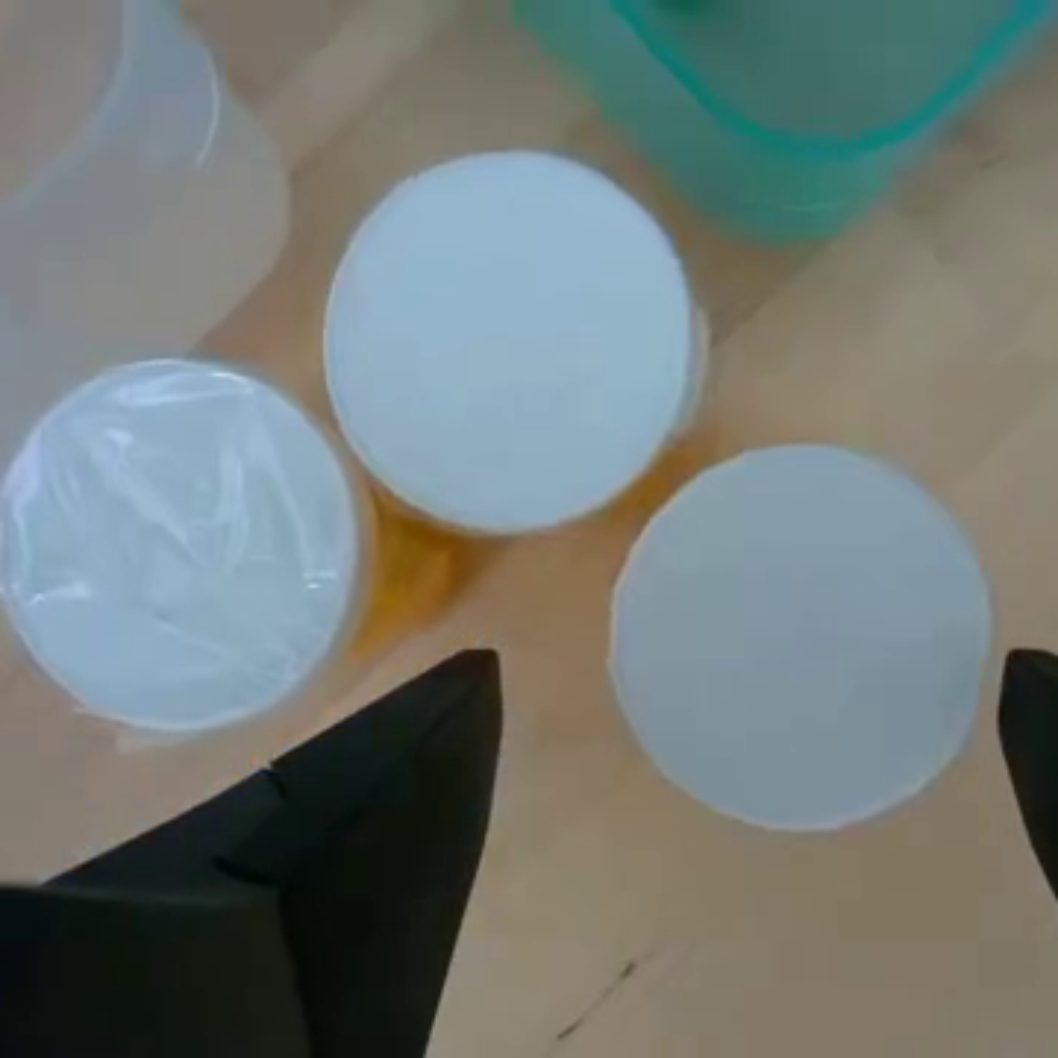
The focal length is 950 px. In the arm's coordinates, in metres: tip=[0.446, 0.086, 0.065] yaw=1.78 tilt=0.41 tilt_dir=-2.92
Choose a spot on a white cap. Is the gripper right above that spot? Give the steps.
White cap: pixel (803, 592)
Going straight down, the gripper lands at: (744, 701)
Gap right in the image ≈ 0.008 m
Gap up in the image ≈ 0.013 m
Image right, in the arm's axes = (cos(yaw), sin(yaw)) = (cos(1.78), sin(1.78)) = (-0.208, 0.978)
Image up, in the arm's axes = (-sin(yaw), cos(yaw)) = (-0.978, -0.208)
Move = gap right · image right + gap up · image up = 0.008 · (-0.208, 0.978) + 0.013 · (-0.978, -0.208) = (-0.014, 0.005) m
New position = tip + move = (0.446, 0.086) + (-0.014, 0.005) = (0.432, 0.091) m
Length of the move = √((-0.014)² + 0.005²) = 0.015 m
Lined up (within 0.02 m)? 0.015 < 0.02, so yes
